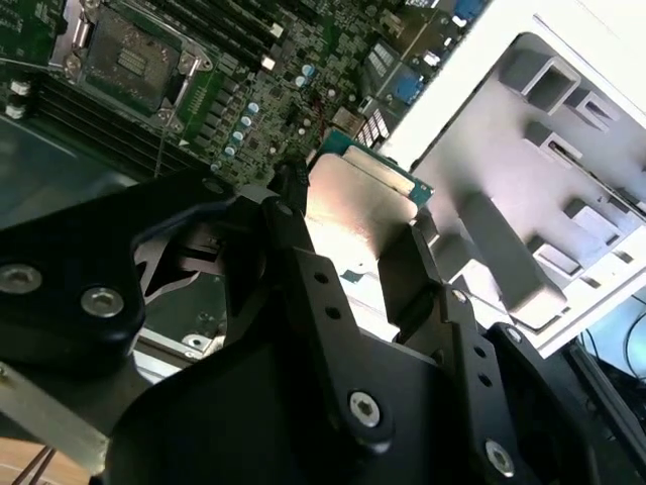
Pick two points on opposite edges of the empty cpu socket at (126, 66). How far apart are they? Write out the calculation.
Actual size ≈ 5.7 cm
Edges: (111, 97), (144, 31)
Apparent size = √((144 - 111)² + (97 - 31)²) = 74 px
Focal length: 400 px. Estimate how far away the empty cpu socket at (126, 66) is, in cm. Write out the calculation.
Distance from the camera = focal length · actual size / apparent size = 400 · 5.7 / 74 = 30.8 cm
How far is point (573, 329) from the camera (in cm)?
45.9
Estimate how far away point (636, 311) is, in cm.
135.3
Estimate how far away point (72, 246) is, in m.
0.073
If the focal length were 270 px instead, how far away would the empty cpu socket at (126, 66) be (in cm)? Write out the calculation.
Distance from the camera = focal length · actual size / apparent size = 270 · 5.7 / 74 = 20.8 cm
